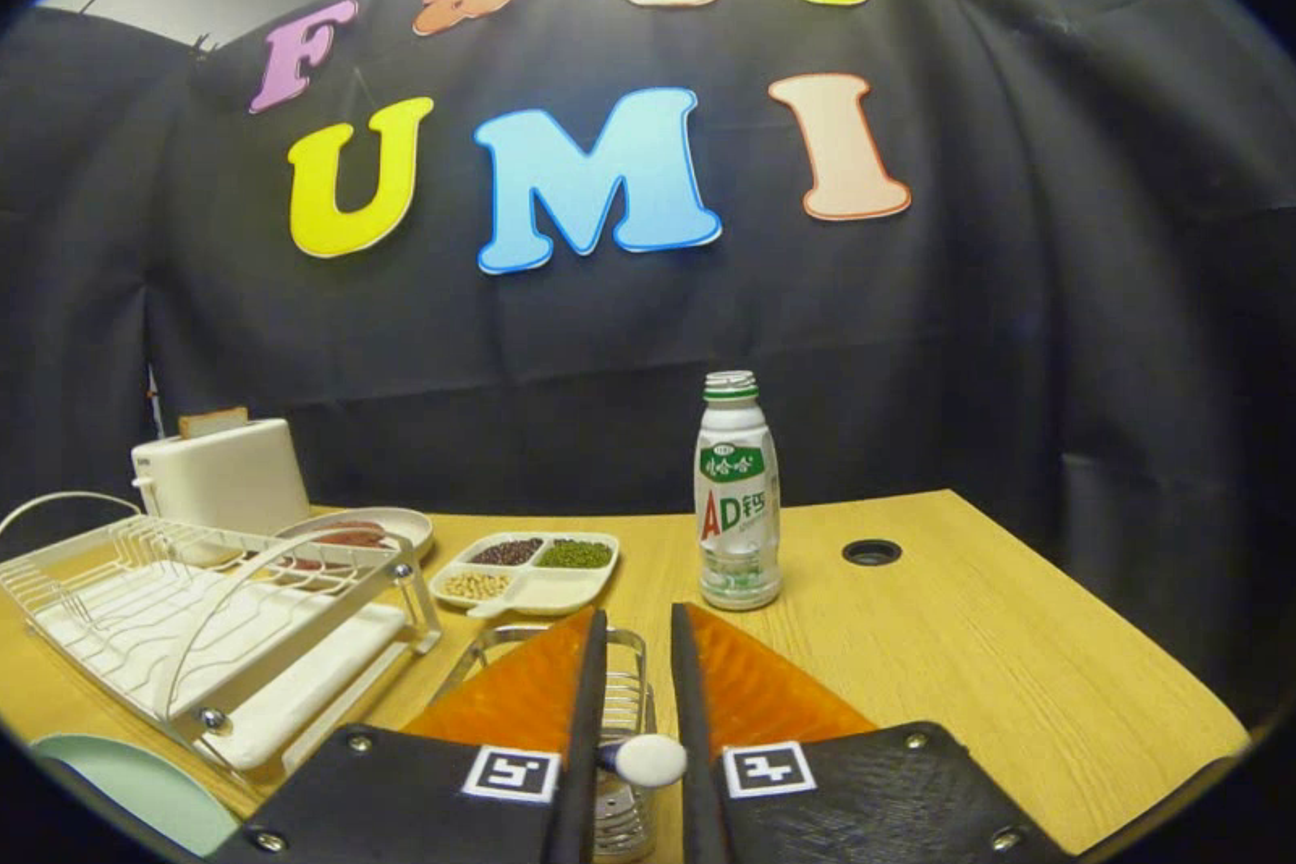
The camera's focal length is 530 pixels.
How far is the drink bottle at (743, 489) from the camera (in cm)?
37.4
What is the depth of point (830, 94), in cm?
64.2
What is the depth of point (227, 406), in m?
0.753
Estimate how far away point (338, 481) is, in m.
0.751
